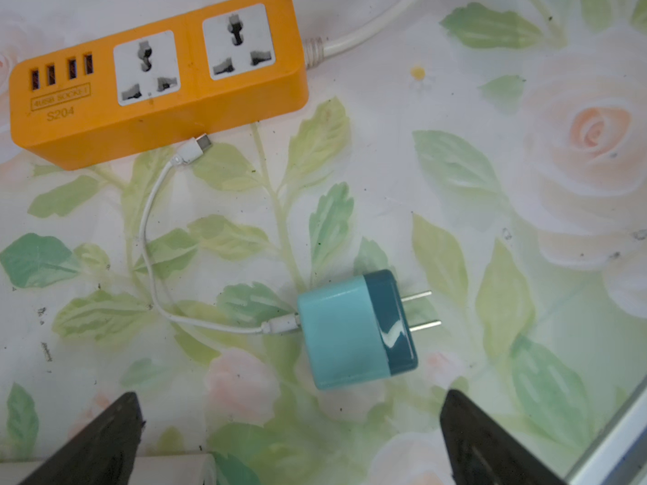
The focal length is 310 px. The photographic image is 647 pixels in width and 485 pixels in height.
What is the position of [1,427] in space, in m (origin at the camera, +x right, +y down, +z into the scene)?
(-0.176, 0.095, 0.153)

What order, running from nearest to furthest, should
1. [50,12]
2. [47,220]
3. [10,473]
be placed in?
[10,473] < [47,220] < [50,12]

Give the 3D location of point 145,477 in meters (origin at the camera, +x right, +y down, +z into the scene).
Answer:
(-0.082, 0.100, 0.135)

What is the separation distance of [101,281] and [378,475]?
0.570 feet

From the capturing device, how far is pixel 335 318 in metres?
0.136

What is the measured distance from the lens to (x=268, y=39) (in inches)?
5.95

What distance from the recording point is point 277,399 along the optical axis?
15.5 cm

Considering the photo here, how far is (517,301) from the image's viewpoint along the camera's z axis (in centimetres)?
16.1

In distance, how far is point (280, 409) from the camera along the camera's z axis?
15.4 centimetres

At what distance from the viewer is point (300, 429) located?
153mm

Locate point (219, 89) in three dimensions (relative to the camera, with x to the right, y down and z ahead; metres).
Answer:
(-0.052, -0.072, 0.148)

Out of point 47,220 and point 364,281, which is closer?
point 364,281

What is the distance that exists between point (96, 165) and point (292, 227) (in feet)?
0.417

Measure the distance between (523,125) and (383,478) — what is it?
183mm

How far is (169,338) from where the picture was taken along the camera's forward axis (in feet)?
0.523

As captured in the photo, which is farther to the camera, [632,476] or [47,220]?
[47,220]

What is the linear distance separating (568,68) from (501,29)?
4.1 cm

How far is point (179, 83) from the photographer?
14.9 centimetres

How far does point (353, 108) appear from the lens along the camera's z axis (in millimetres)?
179

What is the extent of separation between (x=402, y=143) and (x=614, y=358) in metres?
0.138

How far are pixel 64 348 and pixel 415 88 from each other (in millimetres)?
241

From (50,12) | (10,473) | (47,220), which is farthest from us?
(50,12)
